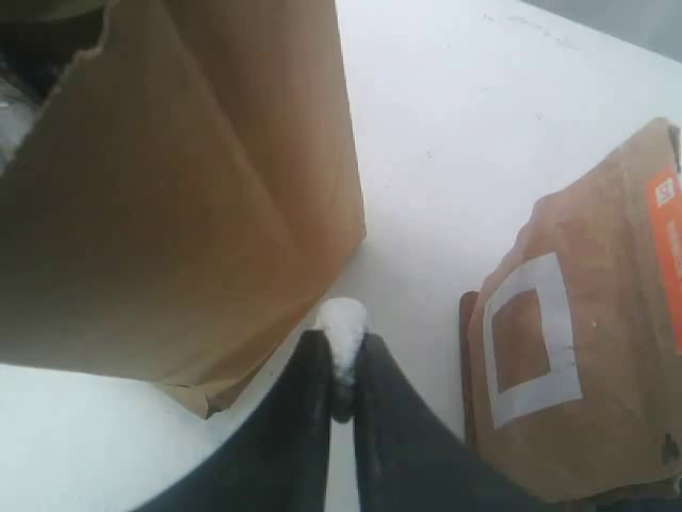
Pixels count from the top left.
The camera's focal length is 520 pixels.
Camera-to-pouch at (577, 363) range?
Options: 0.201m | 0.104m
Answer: 0.201m
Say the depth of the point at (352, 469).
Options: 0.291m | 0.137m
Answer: 0.291m
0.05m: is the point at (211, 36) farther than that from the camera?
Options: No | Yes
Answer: Yes
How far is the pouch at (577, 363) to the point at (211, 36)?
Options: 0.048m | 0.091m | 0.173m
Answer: 0.173m
